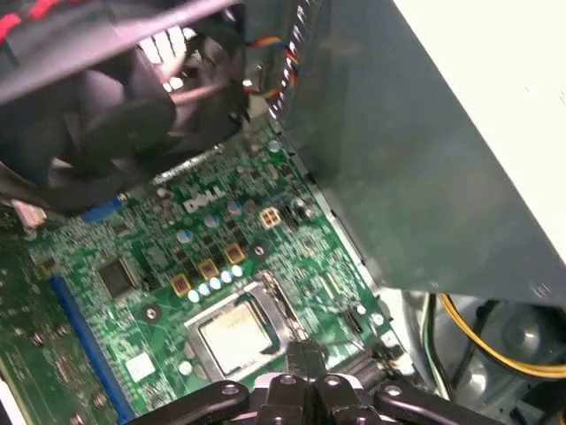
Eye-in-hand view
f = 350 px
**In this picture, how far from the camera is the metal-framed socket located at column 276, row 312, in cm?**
Roughly 21.7 centimetres.

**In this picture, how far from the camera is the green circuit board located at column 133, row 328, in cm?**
Roughly 20.9 centimetres.

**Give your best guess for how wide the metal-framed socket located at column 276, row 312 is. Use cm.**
Roughly 5.8 centimetres.

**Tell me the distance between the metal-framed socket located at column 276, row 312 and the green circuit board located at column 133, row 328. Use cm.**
Roughly 8.6 centimetres.

